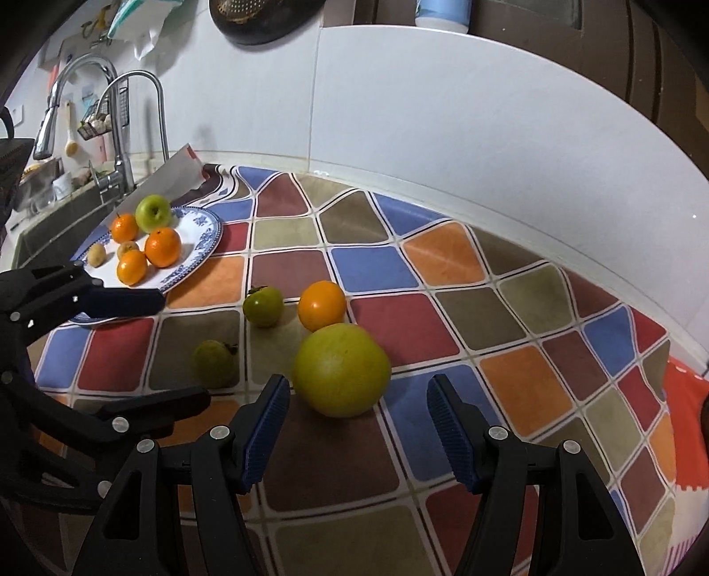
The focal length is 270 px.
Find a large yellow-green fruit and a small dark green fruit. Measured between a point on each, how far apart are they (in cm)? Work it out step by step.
Large yellow-green fruit: pixel (340, 375), depth: about 12.2 cm
Small dark green fruit: pixel (264, 301), depth: about 17.5 cm
Difference in the image plane: about 6.5 cm
Depth difference = 17.5 - 12.2 = 5.3 cm
Distance = sqrt(difference in the image plane^2 + depth difference^2) = sqrt(6.5^2 + 5.3^2) = 8.4 cm
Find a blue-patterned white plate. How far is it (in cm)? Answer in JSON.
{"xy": [198, 227], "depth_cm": 26.9}
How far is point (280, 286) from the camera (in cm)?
22.1
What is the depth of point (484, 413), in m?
0.153
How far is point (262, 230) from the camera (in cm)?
28.5
